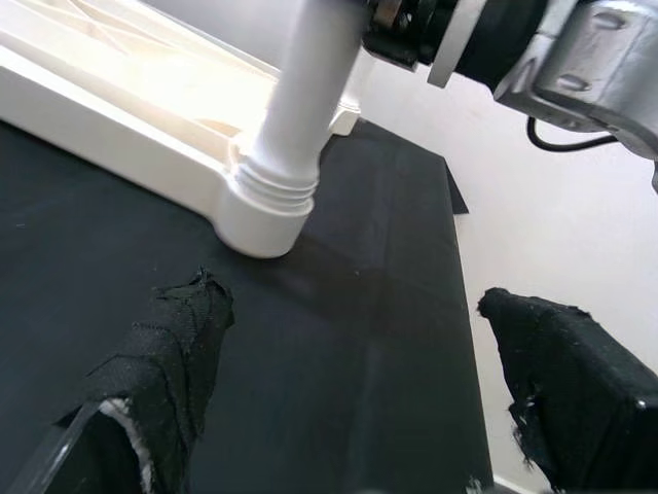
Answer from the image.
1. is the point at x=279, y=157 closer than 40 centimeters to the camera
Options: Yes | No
Yes
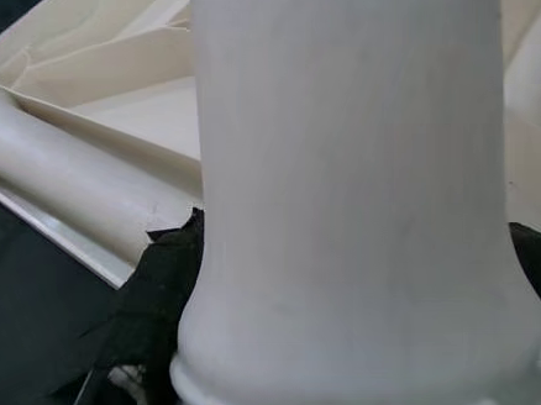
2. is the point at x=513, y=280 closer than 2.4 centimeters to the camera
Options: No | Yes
No
